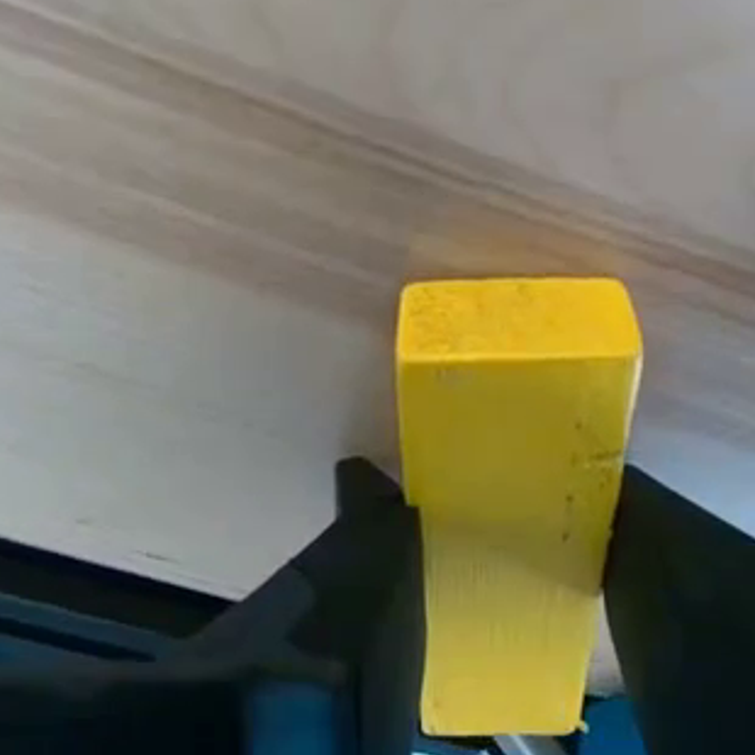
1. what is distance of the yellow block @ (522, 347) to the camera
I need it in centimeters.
about 7.8 cm
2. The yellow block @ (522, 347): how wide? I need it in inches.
about 0.9 in
